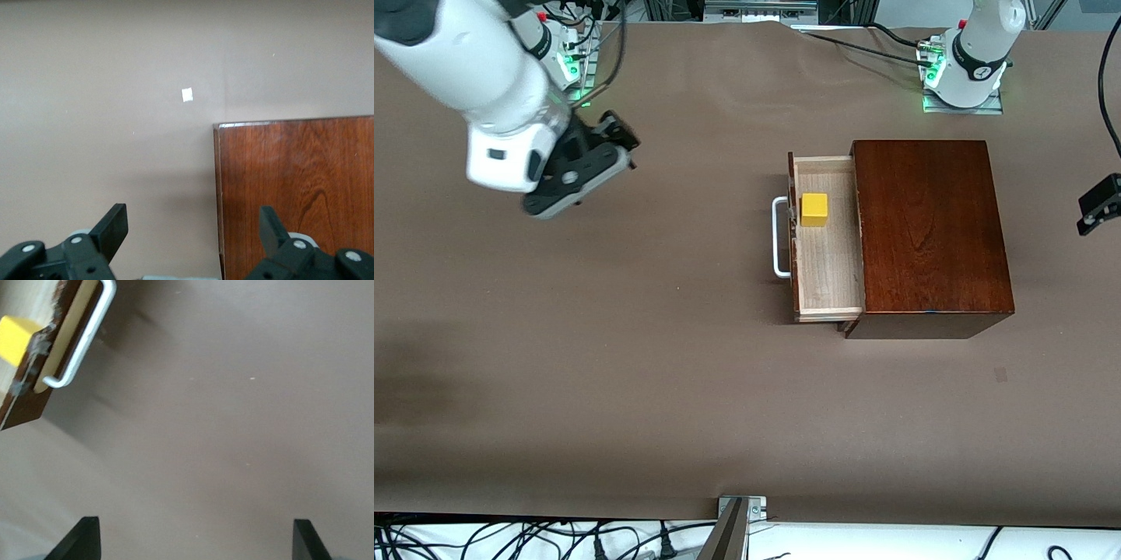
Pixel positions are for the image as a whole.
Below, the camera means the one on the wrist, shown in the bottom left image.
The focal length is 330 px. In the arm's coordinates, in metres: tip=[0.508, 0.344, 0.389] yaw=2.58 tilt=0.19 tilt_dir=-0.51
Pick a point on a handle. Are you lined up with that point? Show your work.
Handle: at (92, 327)
Going straight down, the gripper lands at: (258, 413)
Gap right in the picture ≈ -0.202 m
Gap up in the picture ≈ 0.133 m
Picture right, in the arm's axes = (cos(yaw), sin(yaw)) = (cos(2.58), sin(2.58)) = (-0.846, 0.533)
Picture up, in the arm's axes = (-sin(yaw), cos(yaw)) = (-0.533, -0.846)
Move = gap right × picture right + gap up × picture up = -0.202 × (-0.846, 0.533) + 0.133 × (-0.533, -0.846) = (0.100, -0.220) m
Goal = tip + move = (0.508, 0.344) + (0.100, -0.220) = (0.608, 0.124) m
Distance to move = √(0.100² + (-0.220)²) = 0.242 m
Lined up (within 0.02 m)? 0.242 ≥ 0.02, so no
